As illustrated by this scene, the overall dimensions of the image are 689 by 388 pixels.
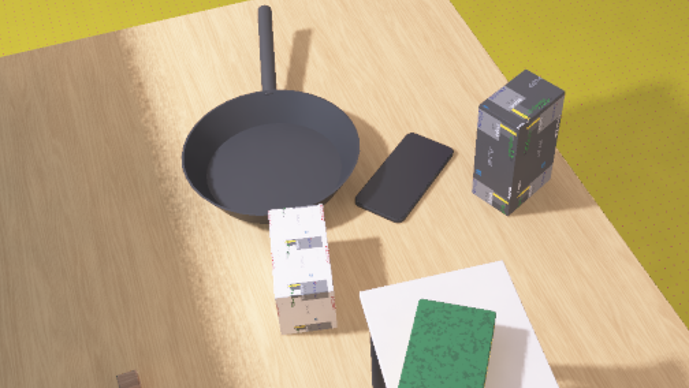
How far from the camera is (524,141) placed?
1106 mm

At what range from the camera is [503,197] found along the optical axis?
46.38 inches

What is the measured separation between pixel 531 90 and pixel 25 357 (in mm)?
682

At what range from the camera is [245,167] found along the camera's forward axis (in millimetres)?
1275

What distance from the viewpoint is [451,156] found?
127.1 cm

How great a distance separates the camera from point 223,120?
4.287ft

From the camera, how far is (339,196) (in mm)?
1236

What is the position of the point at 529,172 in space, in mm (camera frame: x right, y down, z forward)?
(240, -27, 1171)

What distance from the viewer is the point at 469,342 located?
32.69 inches

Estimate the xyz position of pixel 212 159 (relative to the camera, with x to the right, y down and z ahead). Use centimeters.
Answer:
(-18.4, -4.9, 128.8)

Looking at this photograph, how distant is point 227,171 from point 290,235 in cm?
21.7

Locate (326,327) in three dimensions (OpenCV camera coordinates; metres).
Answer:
(-0.022, 0.158, 1.089)

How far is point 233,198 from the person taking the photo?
123.6 cm

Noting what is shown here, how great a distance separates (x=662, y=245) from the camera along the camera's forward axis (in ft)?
6.618
